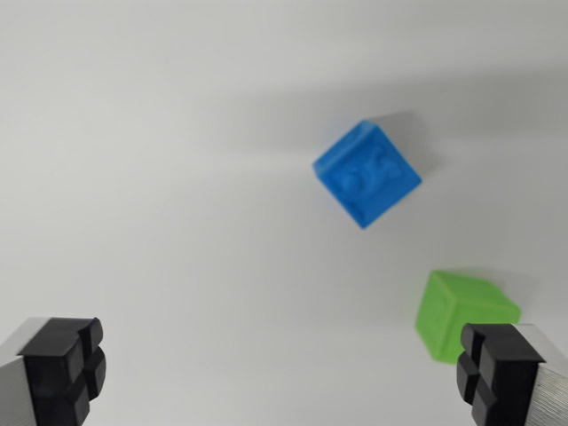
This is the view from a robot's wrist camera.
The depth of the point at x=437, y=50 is 34.3cm.
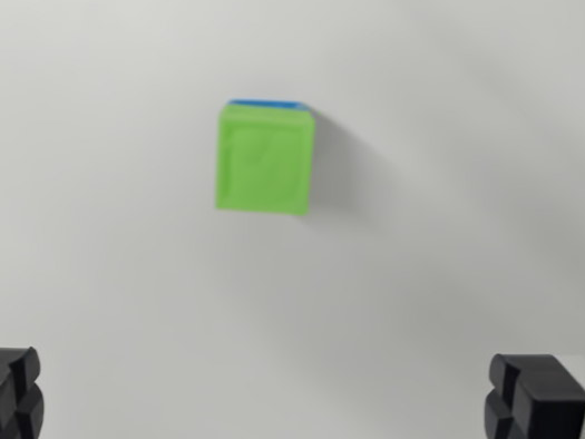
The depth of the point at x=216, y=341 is 46.3cm.
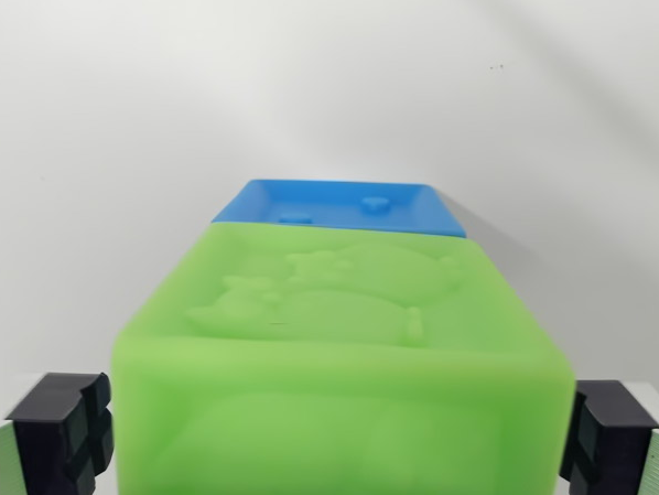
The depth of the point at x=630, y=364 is 17.9cm.
